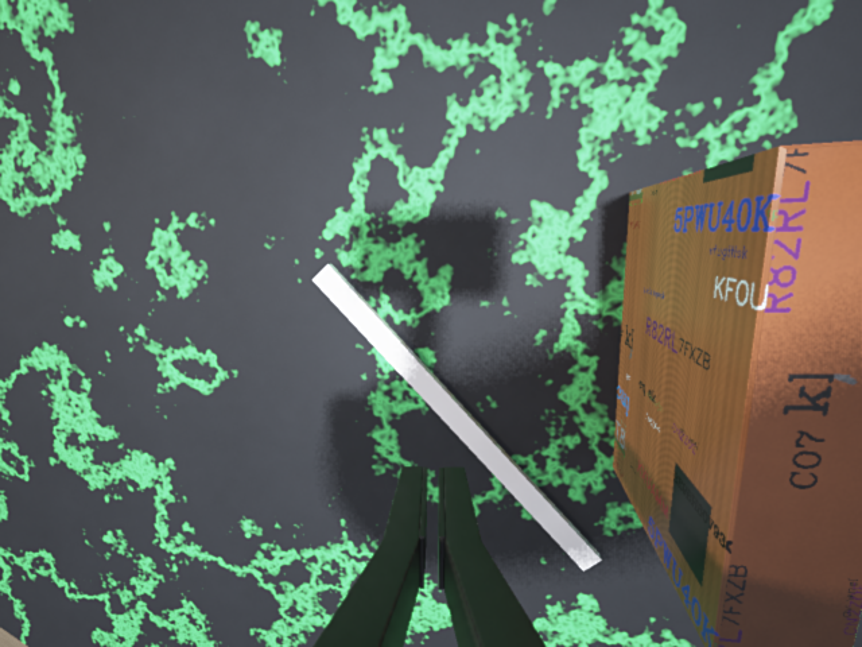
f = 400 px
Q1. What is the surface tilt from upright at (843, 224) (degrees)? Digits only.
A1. 90

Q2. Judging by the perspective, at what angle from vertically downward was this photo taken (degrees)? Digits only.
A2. 15

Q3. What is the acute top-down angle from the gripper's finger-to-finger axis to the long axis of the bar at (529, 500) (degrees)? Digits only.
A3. 46

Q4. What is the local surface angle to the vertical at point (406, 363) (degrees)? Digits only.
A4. 89

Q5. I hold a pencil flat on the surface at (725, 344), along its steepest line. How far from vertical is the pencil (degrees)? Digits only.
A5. 0

